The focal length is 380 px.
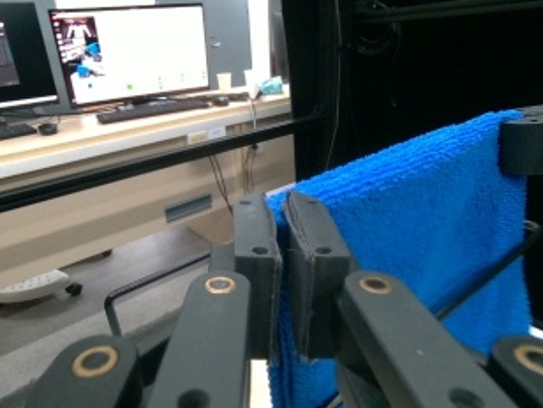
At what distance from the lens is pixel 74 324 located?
4.732 feet

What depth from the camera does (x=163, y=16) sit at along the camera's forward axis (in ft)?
5.03

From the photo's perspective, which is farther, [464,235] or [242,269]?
[464,235]

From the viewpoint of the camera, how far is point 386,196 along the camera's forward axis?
0.14 metres

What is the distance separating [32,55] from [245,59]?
3566 mm

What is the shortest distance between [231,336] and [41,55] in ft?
5.39

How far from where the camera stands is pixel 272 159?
1705 mm

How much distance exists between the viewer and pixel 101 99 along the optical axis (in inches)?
58.66

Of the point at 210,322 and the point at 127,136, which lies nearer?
the point at 210,322

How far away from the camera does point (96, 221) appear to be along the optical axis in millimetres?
1283

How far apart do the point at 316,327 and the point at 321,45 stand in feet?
4.50

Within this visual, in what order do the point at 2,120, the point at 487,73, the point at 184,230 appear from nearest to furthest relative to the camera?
the point at 487,73 → the point at 2,120 → the point at 184,230

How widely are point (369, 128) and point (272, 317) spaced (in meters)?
1.48

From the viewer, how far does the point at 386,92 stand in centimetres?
142.4

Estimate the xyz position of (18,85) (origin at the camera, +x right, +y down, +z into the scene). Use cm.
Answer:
(-93.0, -43.5, 131.9)

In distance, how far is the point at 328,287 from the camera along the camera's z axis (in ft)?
0.26

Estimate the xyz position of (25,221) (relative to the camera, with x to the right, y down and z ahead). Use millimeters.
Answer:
(-775, 56, 1135)

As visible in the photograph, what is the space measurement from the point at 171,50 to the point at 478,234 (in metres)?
1.65

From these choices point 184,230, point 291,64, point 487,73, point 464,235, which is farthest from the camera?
point 184,230

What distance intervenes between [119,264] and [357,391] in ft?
6.36

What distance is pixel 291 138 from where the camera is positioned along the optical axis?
1.74 m

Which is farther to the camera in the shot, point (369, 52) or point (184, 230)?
point (184, 230)

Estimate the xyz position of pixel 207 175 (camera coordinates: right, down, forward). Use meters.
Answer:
(-0.262, -0.113, 1.530)
